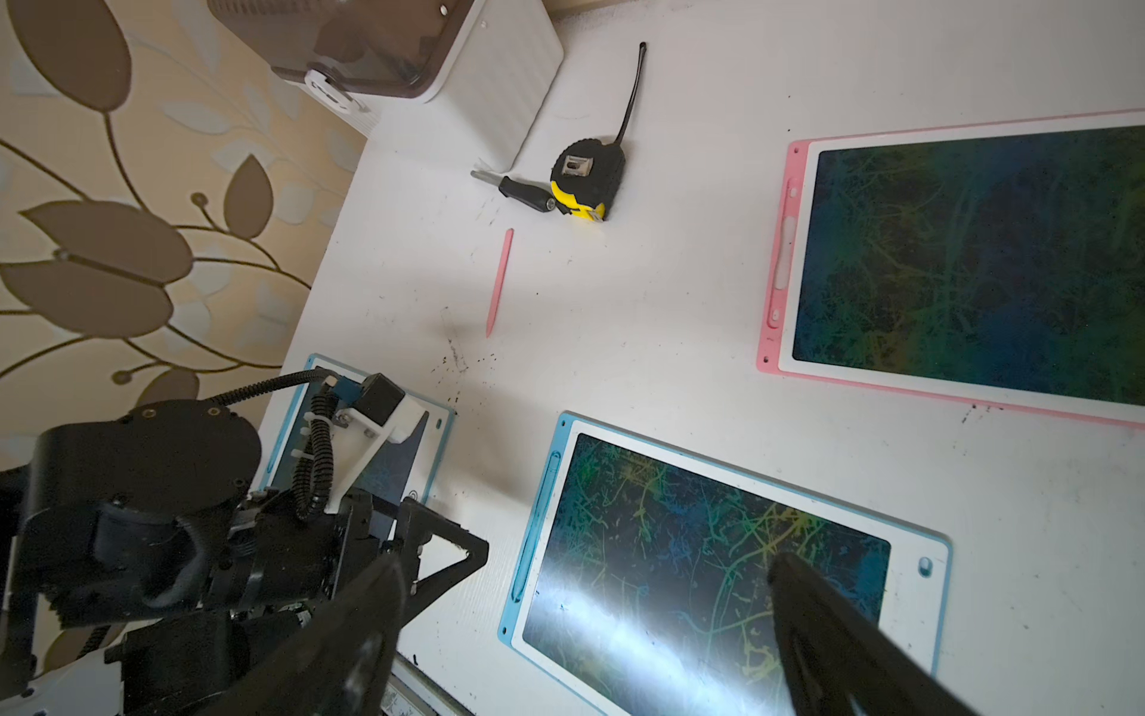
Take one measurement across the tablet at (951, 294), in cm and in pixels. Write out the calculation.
Physical size ≈ 18.9 cm
Edges: (951, 128), (951, 397)
Size in the image = 397 - 128 = 269 px
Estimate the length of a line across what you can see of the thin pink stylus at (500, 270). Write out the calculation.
Physical size ≈ 12.0 cm
Edges: (487, 337), (510, 228)
Size in the image = √((510 - 487)² + (337 - 228)²) = 111 px
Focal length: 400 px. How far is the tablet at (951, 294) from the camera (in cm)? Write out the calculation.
Distance = focal length · physical size / size in the image = 400 · 18.9 / 269 = 28.1 cm
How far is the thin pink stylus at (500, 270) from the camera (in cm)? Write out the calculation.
Distance = focal length · physical size / size in the image = 400 · 12.0 / 111 = 43.2 cm
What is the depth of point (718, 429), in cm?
31.6
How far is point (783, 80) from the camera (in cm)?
36.5
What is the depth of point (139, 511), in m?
0.18
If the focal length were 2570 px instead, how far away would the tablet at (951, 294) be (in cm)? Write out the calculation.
Distance = focal length · physical size / size in the image = 2570 · 18.9 / 269 = 180.6 cm
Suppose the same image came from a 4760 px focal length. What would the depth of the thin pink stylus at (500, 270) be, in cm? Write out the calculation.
Distance = focal length · physical size / size in the image = 4760 · 12.0 / 111 = 514.6 cm
